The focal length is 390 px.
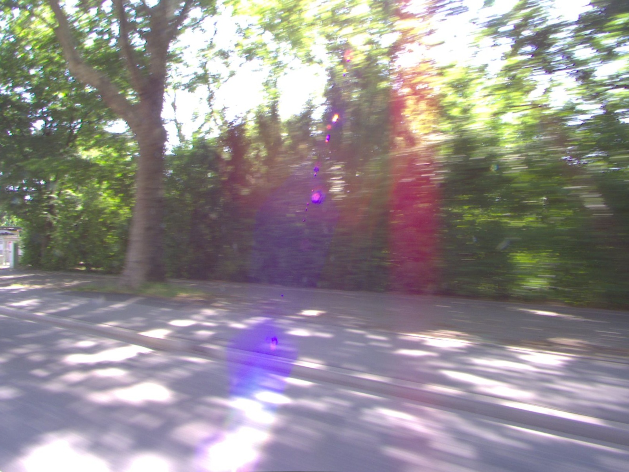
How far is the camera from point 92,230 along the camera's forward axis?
16.9 meters

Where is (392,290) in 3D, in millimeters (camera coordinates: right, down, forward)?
(2190, 1472, 10988)

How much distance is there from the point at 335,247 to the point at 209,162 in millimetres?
5763

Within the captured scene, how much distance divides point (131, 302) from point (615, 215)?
34.1 feet

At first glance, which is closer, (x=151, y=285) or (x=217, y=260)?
(x=151, y=285)

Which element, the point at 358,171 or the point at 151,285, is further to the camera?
the point at 358,171

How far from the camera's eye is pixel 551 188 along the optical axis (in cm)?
815

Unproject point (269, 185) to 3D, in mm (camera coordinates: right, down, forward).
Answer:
(-1431, -1544, 12217)

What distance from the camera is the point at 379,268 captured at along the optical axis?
10830mm

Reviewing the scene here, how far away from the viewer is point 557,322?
7.18 metres

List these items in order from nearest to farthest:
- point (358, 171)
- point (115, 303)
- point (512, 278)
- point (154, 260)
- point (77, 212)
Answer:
point (115, 303), point (512, 278), point (154, 260), point (358, 171), point (77, 212)

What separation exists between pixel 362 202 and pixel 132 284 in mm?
6535

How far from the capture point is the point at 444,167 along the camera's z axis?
9841 mm

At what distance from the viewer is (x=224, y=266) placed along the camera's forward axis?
13.2 m

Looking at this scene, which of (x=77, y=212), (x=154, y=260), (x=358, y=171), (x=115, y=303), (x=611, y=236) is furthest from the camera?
(x=77, y=212)

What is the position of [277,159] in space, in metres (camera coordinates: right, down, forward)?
(-1.32, -2.60, 13.59)

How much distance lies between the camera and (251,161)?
15.6 meters

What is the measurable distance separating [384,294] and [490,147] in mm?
4356

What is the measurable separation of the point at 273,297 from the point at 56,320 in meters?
4.82

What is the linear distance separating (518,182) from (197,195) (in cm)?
1007

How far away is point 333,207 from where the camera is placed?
36.4ft

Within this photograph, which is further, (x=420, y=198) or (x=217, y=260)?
(x=217, y=260)

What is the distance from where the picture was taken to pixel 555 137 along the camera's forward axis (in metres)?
8.36
